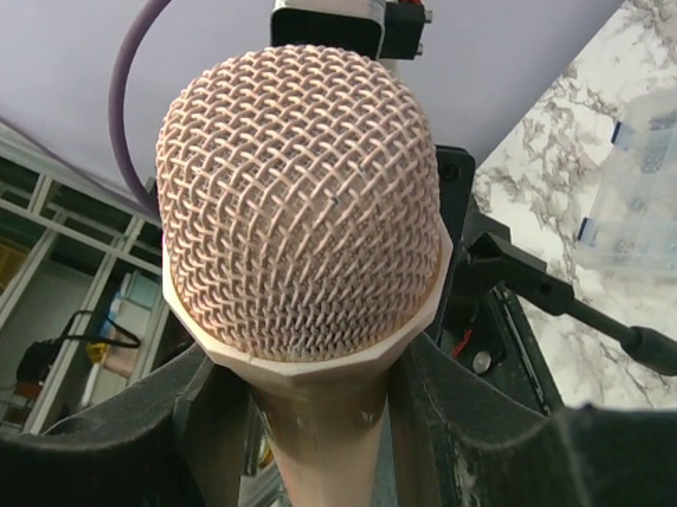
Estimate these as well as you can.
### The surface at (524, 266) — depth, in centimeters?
Approx. 27.6 centimeters

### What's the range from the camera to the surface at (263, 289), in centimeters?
Approx. 7.6 centimeters

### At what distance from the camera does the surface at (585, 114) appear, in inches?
Approx. 28.2 inches

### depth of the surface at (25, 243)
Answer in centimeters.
Approx. 259.6 centimeters

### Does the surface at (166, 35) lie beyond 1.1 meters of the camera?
No

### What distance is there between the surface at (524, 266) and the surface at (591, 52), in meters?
Approx. 0.623 meters

